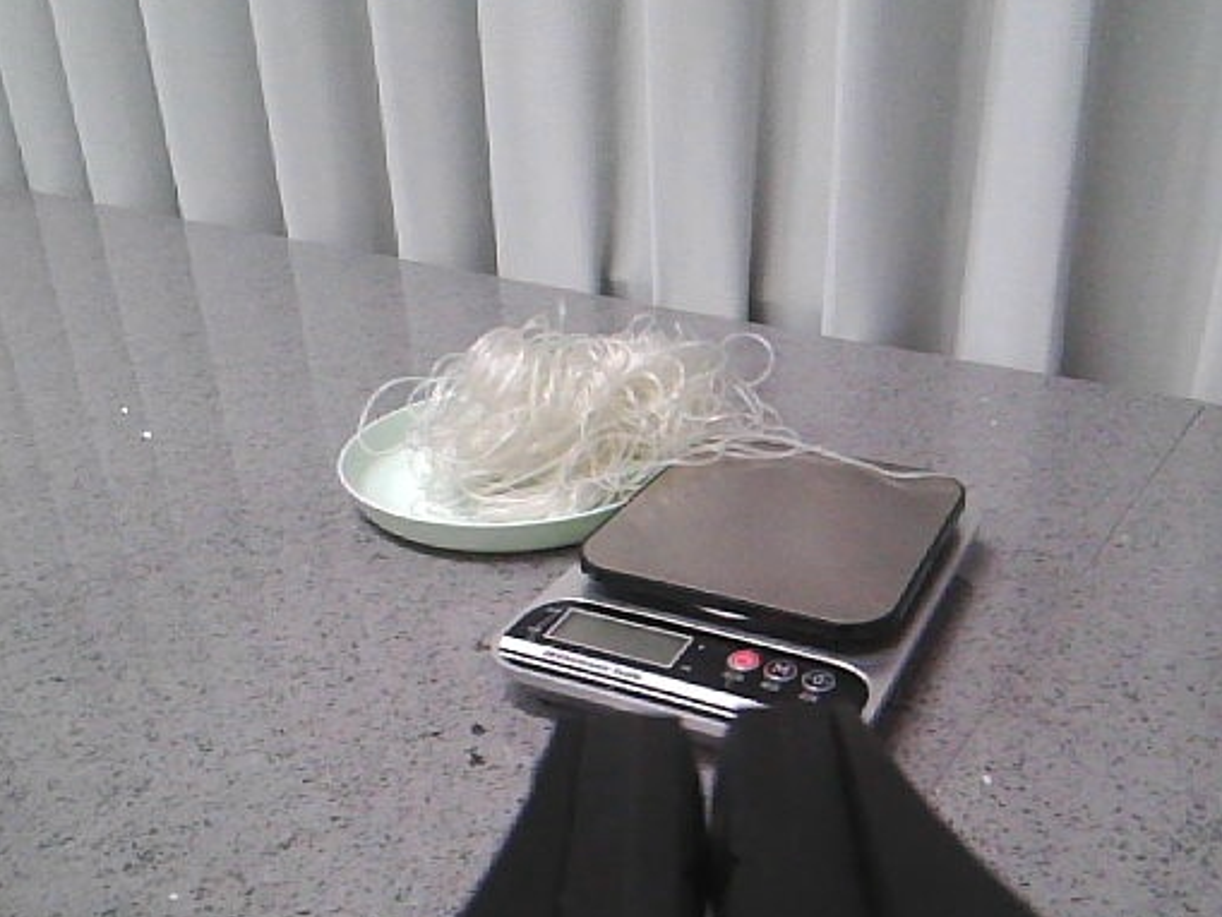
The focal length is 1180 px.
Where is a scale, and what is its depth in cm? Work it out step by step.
Position in the image: (747, 584)
Edges: (524, 610), (948, 585)
Size in pixels = √((948 - 524)² + (610 - 585)²) = 425 px
True size ≈ 17.4 cm
Depth = focal length · true size / size in pixels = 1180 · 17.4 / 425 = 48.3 cm
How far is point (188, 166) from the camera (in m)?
1.154
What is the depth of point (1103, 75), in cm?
70.4
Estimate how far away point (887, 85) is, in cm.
77.0
